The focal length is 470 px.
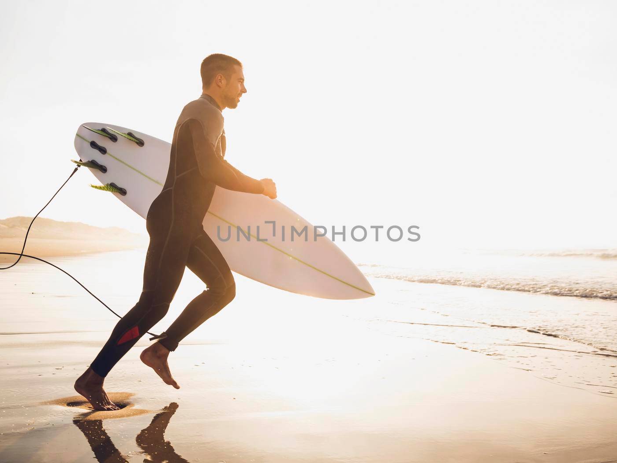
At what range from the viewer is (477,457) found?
5.49 feet

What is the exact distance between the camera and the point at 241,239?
2987 mm

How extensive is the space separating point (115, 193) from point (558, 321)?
4369mm

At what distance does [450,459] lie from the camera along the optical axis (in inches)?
65.6

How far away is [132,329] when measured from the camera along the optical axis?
2061mm

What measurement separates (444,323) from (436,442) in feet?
9.80

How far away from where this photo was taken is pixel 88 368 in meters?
2.01

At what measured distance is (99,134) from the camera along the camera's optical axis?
3202 millimetres

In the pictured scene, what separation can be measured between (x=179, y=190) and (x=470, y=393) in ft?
5.87

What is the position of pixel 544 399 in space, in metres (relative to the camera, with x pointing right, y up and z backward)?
(1.19, -0.85, -2.35)

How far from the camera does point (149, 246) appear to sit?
2.15 m

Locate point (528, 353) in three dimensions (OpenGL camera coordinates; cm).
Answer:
(160, -88, -339)

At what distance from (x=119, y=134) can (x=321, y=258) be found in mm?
1600

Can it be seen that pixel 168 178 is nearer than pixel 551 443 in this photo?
No

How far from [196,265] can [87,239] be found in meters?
47.9

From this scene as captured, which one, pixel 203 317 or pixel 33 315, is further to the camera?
pixel 33 315

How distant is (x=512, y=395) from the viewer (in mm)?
2405

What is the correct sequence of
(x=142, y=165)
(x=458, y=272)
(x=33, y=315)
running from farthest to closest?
(x=458, y=272)
(x=33, y=315)
(x=142, y=165)

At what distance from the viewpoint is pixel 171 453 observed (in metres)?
1.61

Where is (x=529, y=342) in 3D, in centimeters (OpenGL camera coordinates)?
(178, -90, -376)

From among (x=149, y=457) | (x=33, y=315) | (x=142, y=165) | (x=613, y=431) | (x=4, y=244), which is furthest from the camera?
(x=4, y=244)

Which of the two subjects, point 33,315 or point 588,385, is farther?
point 33,315

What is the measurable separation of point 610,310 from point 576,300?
39.2 inches
